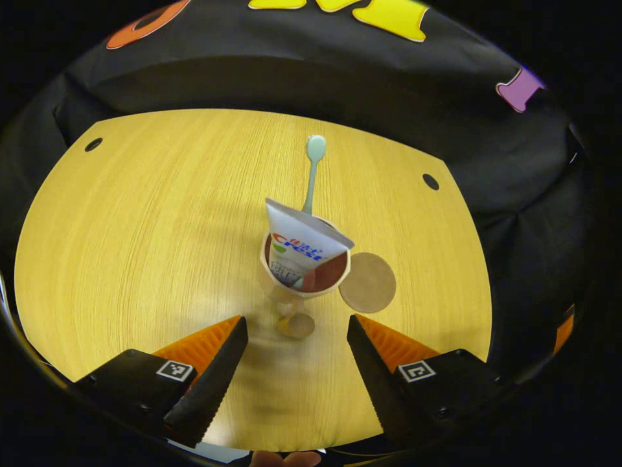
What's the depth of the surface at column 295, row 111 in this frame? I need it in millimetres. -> 388mm
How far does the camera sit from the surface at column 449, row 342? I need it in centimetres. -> 24.7cm
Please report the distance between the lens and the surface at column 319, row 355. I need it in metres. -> 0.201m
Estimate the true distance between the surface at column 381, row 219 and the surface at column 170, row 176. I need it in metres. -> 0.340m
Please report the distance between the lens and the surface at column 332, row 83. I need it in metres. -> 0.307m
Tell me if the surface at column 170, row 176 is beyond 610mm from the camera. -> no
